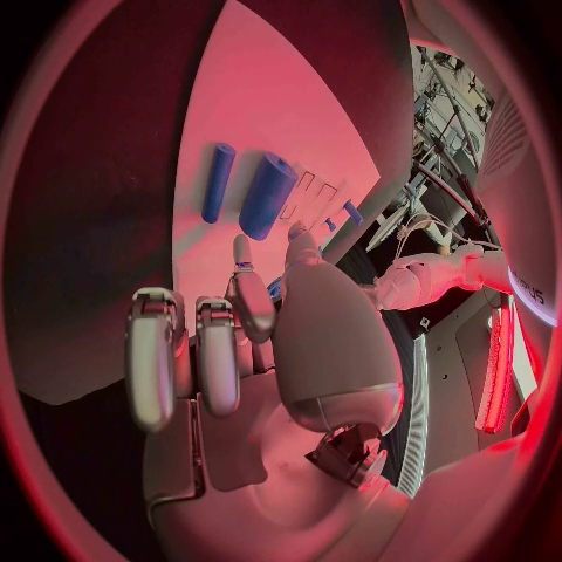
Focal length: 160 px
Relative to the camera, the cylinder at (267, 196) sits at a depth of 119 millimeters.
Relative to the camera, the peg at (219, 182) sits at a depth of 97 millimeters.
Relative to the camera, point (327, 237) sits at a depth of 361 millimeters.
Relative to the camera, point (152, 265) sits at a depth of 127 millimeters.
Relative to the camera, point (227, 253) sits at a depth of 188 millimeters.
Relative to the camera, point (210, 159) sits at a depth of 94 millimeters.
